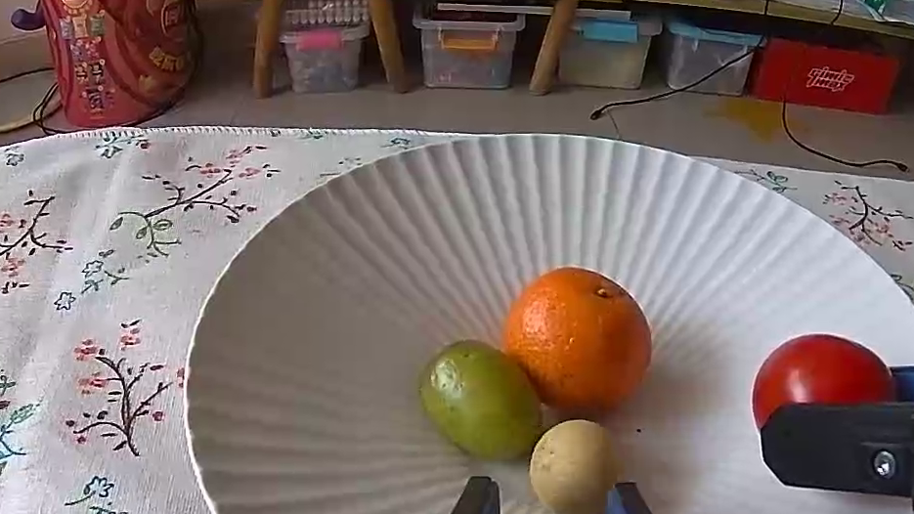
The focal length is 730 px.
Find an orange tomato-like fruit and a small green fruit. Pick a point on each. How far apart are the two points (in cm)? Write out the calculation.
Orange tomato-like fruit: pixel (576, 329), depth ≈ 20.0 cm
Small green fruit: pixel (478, 396), depth ≈ 19.0 cm
Offset in the image plane ≈ 3.1 cm
Depth offset = 20.0 − 19.0 = 1.0 cm
Distance = √(offset in the image plane² + depth offset²) = √(3.1² + 1.0²) = 3.3 cm
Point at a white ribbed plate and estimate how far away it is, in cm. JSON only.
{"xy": [310, 436], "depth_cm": 17.7}
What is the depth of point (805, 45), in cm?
116.0
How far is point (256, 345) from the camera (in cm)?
18.6
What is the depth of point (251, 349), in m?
0.184
